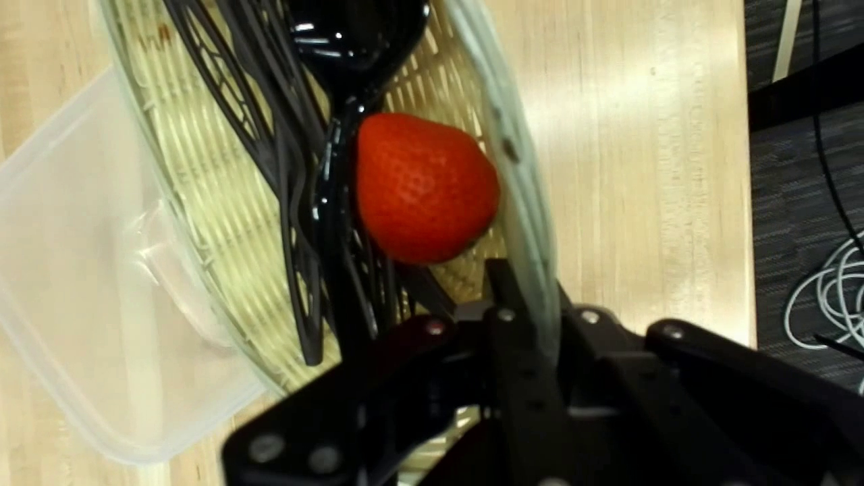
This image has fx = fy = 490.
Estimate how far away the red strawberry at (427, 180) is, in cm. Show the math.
True size ≈ 4.7 cm
Edge pixels: (427, 119), (427, 264)
Size in pixels = 264 − 119 = 145 px
Depth = focal length × true size / size in pixels = 490 × 4.7 / 145 = 15.9 cm
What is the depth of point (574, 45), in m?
0.302
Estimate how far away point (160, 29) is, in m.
0.195
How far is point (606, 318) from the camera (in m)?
0.126
